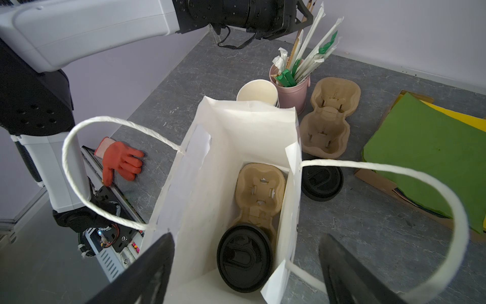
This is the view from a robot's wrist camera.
(1) If the image is revealed gradually from the bottom up, which of the pink cup @ (291, 95) or the black lid @ (245, 257) appears first?
Solution: the black lid
(2) If they were exactly equal in size, which would fill less of the frame: the pink cup @ (291, 95) or the black lid @ (245, 257)?
Solution: the pink cup
(3) With +z pointing forward from the camera, does the black lid @ (245, 257) have the greater z coordinate compared with the pink cup @ (291, 95)?
Solution: no
(4) After turning the picture upside down, would the black lid @ (245, 257) end up nearer the bottom edge than the pink cup @ (291, 95)?
Solution: no
